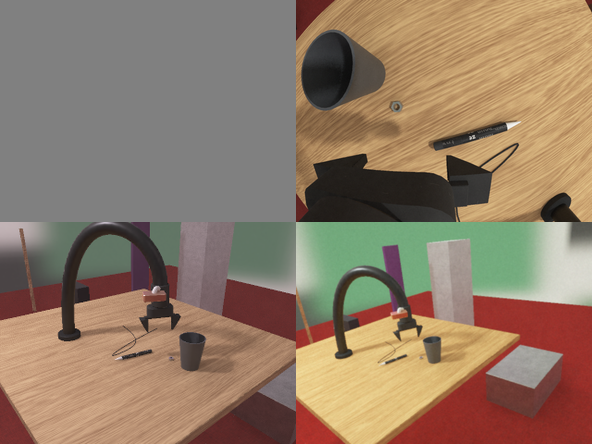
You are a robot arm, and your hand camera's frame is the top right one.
Estimate how far from the lens the cup at pixel (336, 70) is. Answer in centimeters. Answer in JSON.
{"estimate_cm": 18.2}

distance camera the surface at (544, 148)
Answer in centimeters. Answer in JSON.
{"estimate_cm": 24.5}

Please estimate how far the nut at pixel (394, 108) lies from the marker at pixel (473, 135). Answer in centimeters. Answer in JSON.
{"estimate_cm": 13.0}

